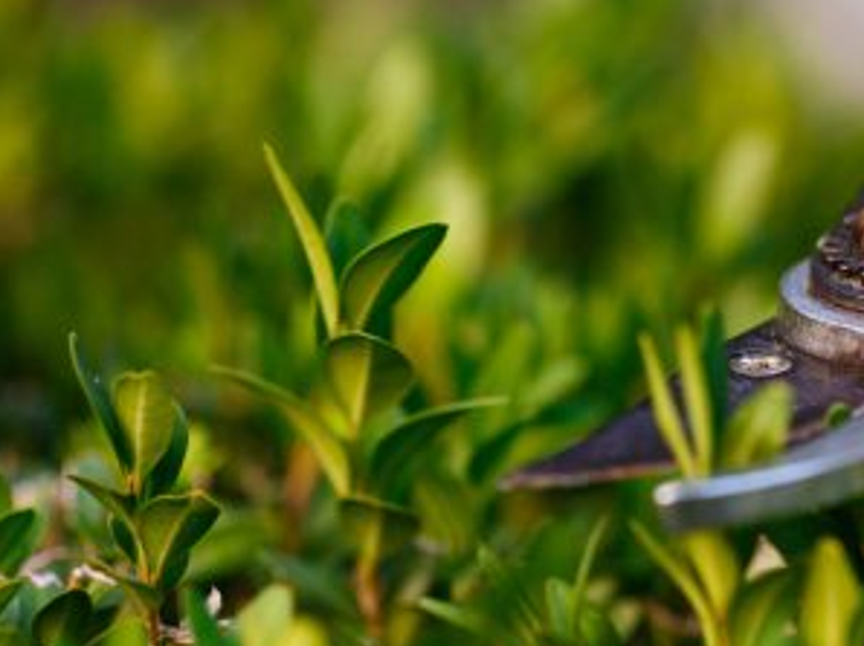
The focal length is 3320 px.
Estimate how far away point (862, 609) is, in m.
0.34
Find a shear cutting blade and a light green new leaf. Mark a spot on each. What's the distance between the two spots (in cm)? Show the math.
Shear cutting blade: pixel (830, 369), depth ≈ 37.8 cm
Light green new leaf: pixel (308, 241), depth ≈ 36.3 cm
Difference across the image ≈ 5.8 cm
Depth difference = 37.8 - 36.3 = 1.5 cm
Total distance = sqrt(difference across the image^2 + depth difference^2) = sqrt(5.8^2 + 1.5^2) = 6.0 cm
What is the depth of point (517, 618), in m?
0.36
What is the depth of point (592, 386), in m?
0.42
